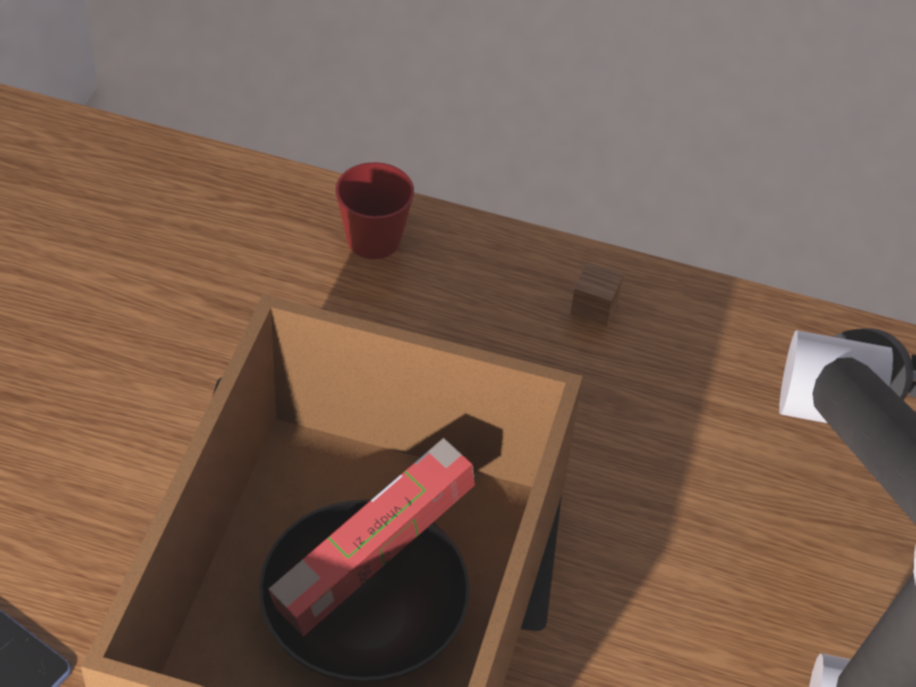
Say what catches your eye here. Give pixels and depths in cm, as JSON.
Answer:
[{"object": "box", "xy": [372, 537], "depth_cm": 151.8}]

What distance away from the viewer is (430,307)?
1.808 meters

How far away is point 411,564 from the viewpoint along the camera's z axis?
1588 millimetres

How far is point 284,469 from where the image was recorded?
1.663 meters

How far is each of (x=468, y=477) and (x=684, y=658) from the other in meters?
0.253

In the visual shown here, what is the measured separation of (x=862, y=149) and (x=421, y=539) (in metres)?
1.804

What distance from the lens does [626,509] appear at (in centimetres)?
165.8

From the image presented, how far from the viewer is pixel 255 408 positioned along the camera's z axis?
5.279ft

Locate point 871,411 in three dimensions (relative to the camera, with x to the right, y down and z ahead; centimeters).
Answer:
(30.1, 4.9, 126.5)

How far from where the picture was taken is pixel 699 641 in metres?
1.570

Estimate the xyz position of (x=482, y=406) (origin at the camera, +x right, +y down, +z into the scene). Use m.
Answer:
(0.023, 0.058, 1.593)

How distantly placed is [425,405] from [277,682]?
0.940 feet

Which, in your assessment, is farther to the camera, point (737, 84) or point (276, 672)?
point (737, 84)

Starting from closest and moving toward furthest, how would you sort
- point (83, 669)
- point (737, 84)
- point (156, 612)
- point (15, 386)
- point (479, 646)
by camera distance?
point (83, 669) < point (156, 612) < point (479, 646) < point (15, 386) < point (737, 84)

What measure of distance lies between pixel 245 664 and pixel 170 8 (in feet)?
6.603

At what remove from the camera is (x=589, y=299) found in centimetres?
178.4

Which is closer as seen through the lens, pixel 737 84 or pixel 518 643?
pixel 518 643

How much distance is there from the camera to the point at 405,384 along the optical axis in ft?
5.253
